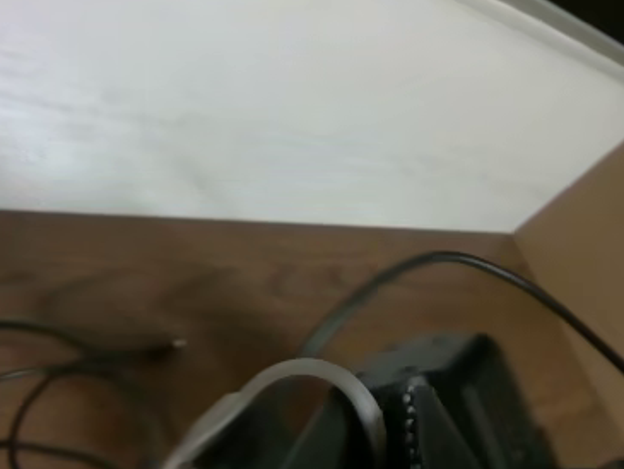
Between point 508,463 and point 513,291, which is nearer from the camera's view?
point 508,463

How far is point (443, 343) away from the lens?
8.85 inches

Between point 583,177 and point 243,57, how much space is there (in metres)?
0.682

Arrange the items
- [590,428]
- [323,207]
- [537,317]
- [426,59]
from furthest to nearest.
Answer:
[537,317] > [590,428] > [323,207] > [426,59]

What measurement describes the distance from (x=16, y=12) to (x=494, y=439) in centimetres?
39.3

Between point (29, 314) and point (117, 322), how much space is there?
7.1cm

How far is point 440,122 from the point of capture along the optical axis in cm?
64.8

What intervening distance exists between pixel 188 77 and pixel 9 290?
0.784 feet

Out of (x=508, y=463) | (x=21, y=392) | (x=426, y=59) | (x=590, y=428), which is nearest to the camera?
(x=508, y=463)

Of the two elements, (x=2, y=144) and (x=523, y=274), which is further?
(x=523, y=274)

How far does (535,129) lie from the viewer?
731 mm

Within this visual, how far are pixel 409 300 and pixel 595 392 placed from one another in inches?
15.41

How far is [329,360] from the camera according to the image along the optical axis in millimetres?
638

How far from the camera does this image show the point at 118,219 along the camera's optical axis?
0.606 metres

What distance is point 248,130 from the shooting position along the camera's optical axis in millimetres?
559

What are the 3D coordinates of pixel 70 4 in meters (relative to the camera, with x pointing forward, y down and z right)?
(0.394, -0.157, -0.162)

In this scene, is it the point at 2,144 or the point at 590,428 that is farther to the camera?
the point at 590,428

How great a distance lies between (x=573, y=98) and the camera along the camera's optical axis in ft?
2.275

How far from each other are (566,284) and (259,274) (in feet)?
1.877

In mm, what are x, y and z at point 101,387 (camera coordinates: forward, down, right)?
(500, 130, -176)

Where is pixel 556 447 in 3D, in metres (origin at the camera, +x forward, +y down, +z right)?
(0.748, 0.300, 0.344)

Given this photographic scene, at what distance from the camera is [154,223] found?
629mm

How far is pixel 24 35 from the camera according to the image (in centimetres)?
40.6
